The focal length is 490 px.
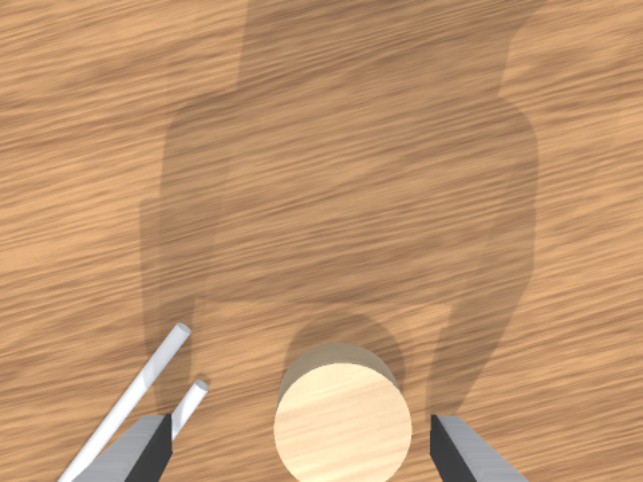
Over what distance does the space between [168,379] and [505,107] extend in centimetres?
14.1

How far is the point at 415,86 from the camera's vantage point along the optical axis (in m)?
0.16

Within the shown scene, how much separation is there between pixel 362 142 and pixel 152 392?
0.356ft

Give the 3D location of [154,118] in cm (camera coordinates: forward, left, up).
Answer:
(15.4, 5.4, 3.9)

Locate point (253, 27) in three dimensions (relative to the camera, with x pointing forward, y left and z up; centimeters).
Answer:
(15.3, 2.1, 6.7)

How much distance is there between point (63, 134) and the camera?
0.15 m

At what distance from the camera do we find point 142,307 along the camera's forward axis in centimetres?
16.0

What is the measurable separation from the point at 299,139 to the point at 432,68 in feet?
0.15

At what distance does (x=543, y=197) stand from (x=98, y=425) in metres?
0.17

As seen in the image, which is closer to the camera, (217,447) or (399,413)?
(399,413)

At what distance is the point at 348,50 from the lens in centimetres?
15.4

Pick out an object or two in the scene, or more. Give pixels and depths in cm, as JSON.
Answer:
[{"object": "cylinder", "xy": [340, 417], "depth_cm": 14.3}]

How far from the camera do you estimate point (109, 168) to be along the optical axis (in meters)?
0.15

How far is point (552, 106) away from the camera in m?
0.16

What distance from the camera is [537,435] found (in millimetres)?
167

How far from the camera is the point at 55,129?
0.15 meters
